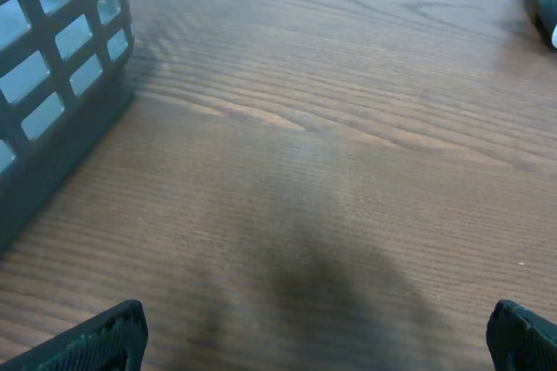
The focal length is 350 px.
Q1. what sideways move puts the gripper in line with the grey basket seen at (x=50, y=47), in centimeters? Format: JSON Use signs: + is left.
A1. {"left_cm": 12.1}

Q2. How much approach distance remains between the fingertips and the grey basket seen at (x=50, y=47), in centimeters? Format: JSON
A2. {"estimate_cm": 10.0}

Q3. Using the camera on my hand, how far up or down is the grey basket seen at (x=50, y=47) from where I point, in centimeters? Format: JSON Use signs: + is down.
A3. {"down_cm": -6.3}

